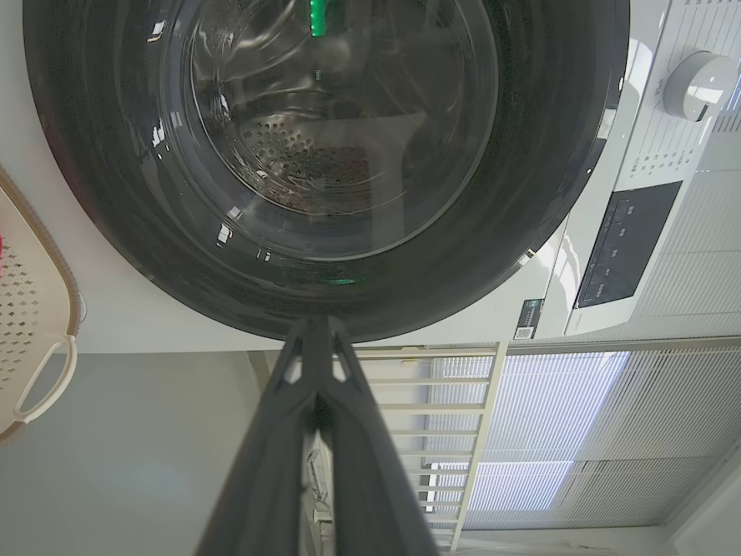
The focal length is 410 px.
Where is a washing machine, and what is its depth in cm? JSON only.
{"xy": [385, 149], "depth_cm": 40.8}
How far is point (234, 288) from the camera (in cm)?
45.0
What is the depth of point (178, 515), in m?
1.053
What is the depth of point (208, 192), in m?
0.442
